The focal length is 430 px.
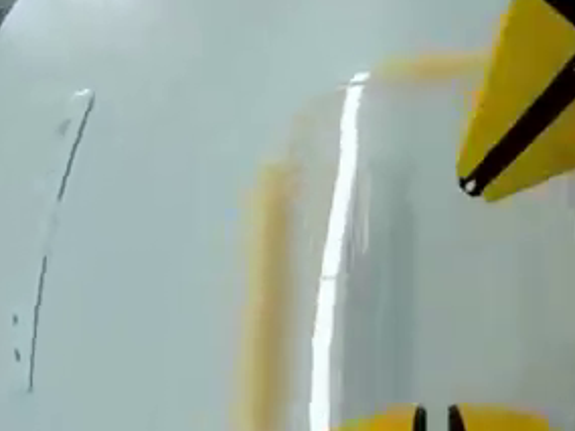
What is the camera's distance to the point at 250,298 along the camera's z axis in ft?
0.80

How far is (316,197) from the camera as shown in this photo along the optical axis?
0.25 meters

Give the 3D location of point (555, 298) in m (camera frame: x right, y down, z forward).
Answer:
(0.125, 0.042, 0.172)

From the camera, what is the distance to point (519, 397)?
0.541ft

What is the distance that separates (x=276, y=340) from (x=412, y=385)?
0.08 metres

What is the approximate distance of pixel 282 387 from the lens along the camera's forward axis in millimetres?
218

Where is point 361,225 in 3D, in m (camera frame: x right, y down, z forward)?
(0.040, 0.005, 0.230)

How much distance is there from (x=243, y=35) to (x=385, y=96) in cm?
14.6

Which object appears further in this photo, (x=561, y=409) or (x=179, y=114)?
(x=179, y=114)

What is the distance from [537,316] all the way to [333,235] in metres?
0.12

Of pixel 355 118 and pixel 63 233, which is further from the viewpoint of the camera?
pixel 63 233

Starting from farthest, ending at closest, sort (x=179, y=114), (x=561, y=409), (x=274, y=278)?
(x=179, y=114) > (x=274, y=278) > (x=561, y=409)

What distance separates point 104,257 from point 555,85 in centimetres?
31.7

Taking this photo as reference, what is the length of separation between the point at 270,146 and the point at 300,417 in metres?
0.16

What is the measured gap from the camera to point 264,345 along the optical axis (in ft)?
0.76

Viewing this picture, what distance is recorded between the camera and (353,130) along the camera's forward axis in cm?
25.3

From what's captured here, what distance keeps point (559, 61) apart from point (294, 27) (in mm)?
265

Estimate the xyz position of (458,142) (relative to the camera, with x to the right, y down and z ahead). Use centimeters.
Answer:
(9.4, -4.1, 22.1)

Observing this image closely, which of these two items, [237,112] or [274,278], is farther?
[237,112]

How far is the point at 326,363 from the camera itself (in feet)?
0.70

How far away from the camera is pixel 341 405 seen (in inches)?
7.93

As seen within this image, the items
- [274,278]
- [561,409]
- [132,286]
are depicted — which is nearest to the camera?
[561,409]

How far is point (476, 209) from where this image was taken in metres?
0.20
